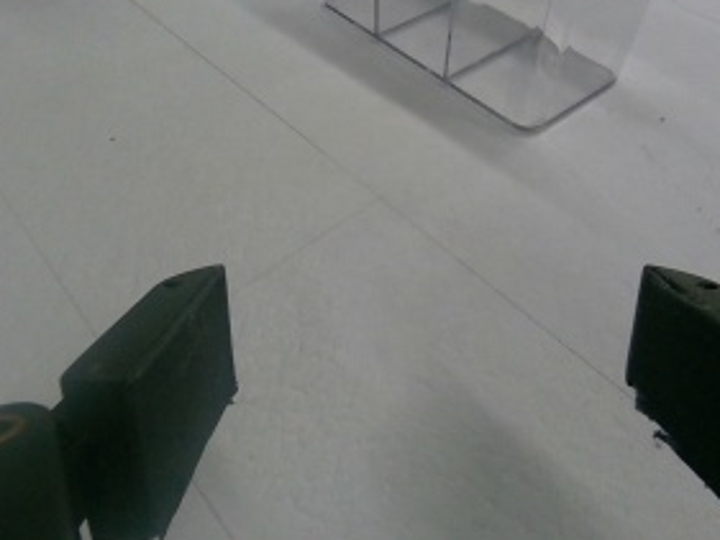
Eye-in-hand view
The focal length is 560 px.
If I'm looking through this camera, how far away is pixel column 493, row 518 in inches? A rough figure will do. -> 5 inches.
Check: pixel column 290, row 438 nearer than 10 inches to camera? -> Yes.
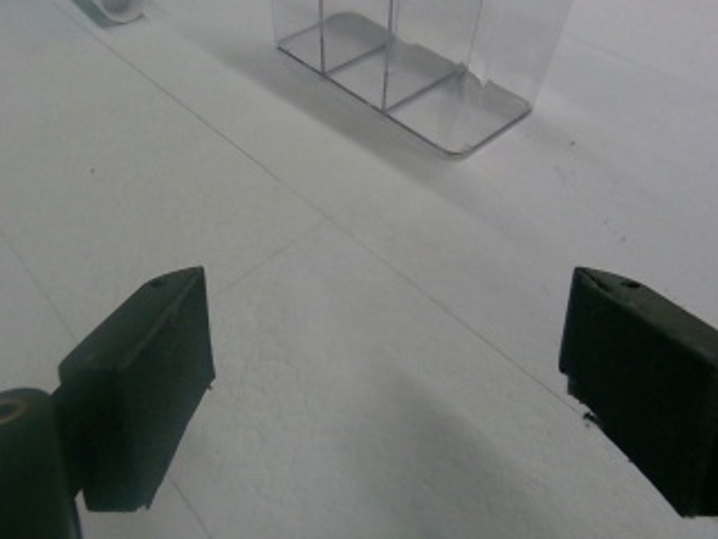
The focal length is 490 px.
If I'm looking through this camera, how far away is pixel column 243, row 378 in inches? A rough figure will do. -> 6 inches.
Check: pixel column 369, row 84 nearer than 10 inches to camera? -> Yes.
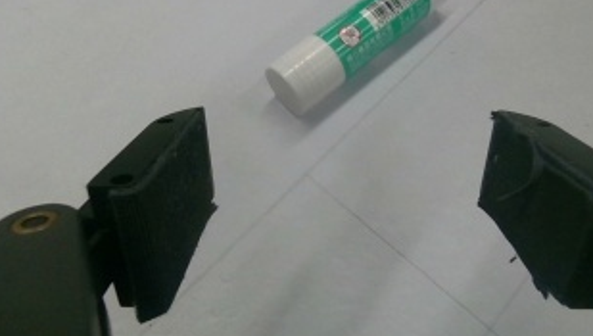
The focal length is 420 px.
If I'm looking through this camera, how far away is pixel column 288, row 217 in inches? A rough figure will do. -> 7 inches.
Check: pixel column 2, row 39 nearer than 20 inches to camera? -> Yes.
